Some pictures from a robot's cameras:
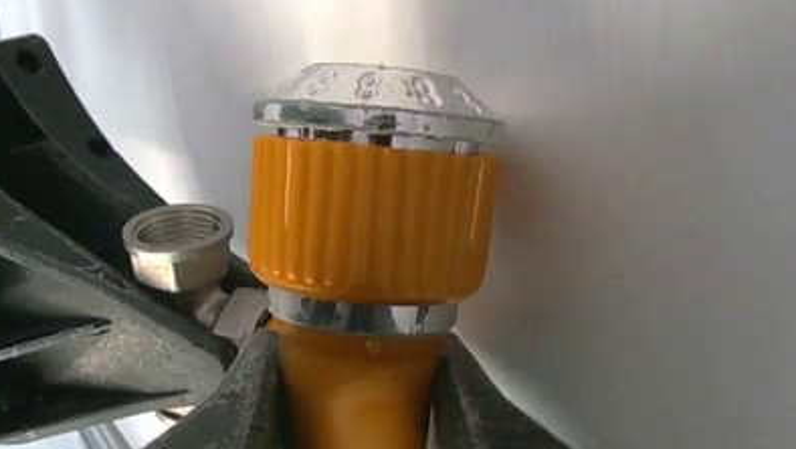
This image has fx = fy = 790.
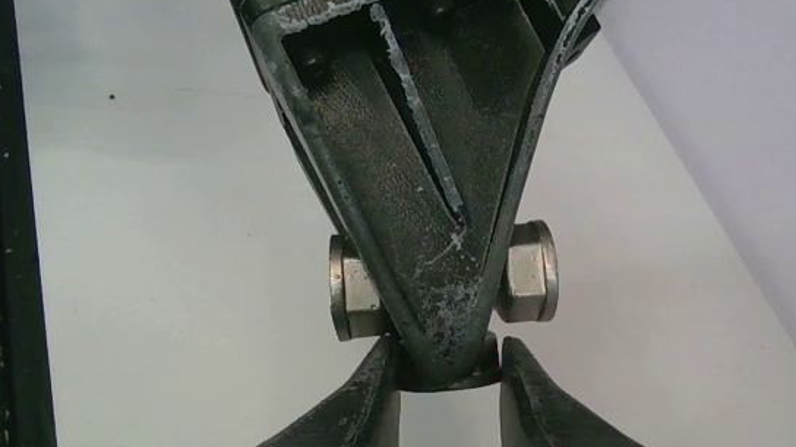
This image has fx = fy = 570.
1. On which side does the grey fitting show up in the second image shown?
right
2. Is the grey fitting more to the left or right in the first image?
left
